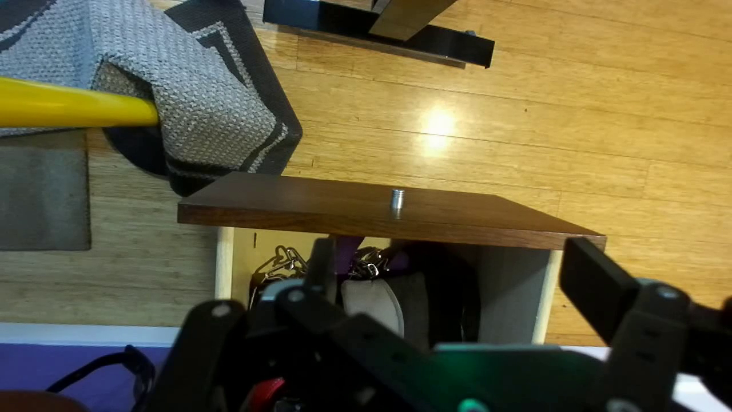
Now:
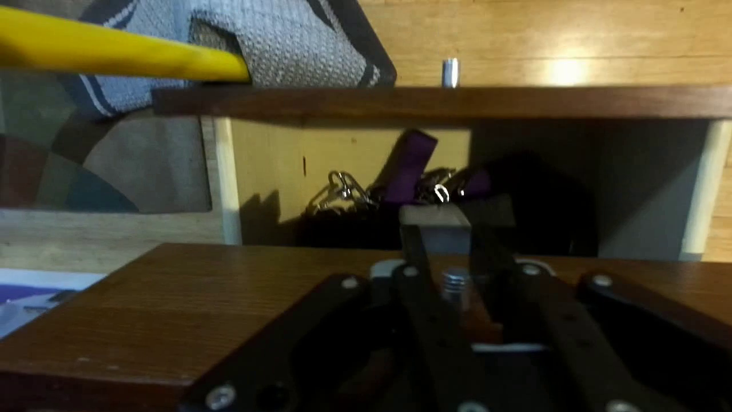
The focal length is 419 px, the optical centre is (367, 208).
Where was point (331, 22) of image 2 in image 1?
[243, 78]
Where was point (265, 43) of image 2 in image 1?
[180, 95]
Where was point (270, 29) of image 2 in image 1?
[186, 82]
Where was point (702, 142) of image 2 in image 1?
[547, 259]
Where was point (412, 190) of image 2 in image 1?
[347, 264]
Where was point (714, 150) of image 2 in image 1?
[554, 264]
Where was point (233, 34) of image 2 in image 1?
[148, 83]
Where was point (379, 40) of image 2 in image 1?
[288, 100]
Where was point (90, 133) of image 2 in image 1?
out of view
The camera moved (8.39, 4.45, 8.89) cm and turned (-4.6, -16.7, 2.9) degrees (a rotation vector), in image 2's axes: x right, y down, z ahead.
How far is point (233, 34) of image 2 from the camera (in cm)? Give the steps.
Same point in image 1: (148, 83)
Lens distortion: small
Without the rotation = (148, 83) rotated by (4.6, 16.7, -2.9) degrees = (277, 68)
Parallax in x = 277 − 233 = 44 px
Pixels from centre = 277 − 367 = -90 px
Depth = (focal length × move right − pixels from centre × move ahead) ÷ parallax = (419 × 8.39 − (-90) × 8.89) ÷ 44 = (3515.41 − (-800.1)) ÷ 44 = 4315.51 ÷ 44 = 98.1 cm
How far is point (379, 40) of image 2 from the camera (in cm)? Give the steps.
Same point in image 1: (288, 100)
Lens distortion: small
Without the rotation = (288, 100) rotated by (4.6, 16.7, -2.9) degrees = (405, 66)
Parallax in x = 405 − 379 = 26 px
Pixels from centre = 405 − 367 = 38 px
Depth = (focal length × move right − pixels from centre × move ahead) ÷ parallax = (419 × 8.39 − 38 × 8.89) ÷ 26 = (3515.41 − 337.82) ÷ 26 = 3177.59 ÷ 26 = 122.2 cm
